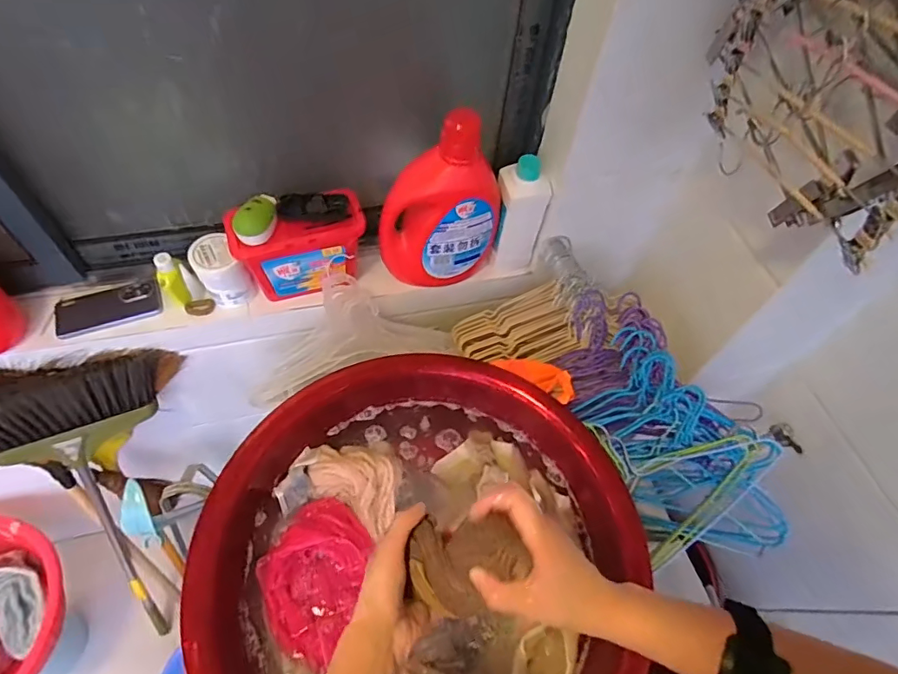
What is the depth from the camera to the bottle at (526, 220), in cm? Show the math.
Edges: (527, 153), (520, 270)
True span across the line of sight: about 21.4 cm
Span in the image = sqrt((527 - 520)^2 + (270 - 153)^2) = 117 px
Focal length: about 500 px
Distance = focal length * true span / span in the image = 500 * 21.4 / 117 = 91.5 cm
